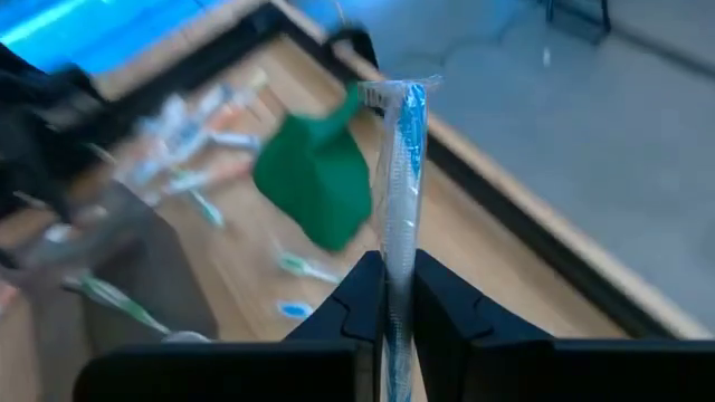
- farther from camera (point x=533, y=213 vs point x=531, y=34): point x=531, y=34
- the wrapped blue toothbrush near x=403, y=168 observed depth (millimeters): 90
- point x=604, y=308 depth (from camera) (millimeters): 283
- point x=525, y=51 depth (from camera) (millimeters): 1597
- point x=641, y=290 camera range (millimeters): 278
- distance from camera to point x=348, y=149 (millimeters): 403
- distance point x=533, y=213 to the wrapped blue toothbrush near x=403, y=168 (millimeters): 275
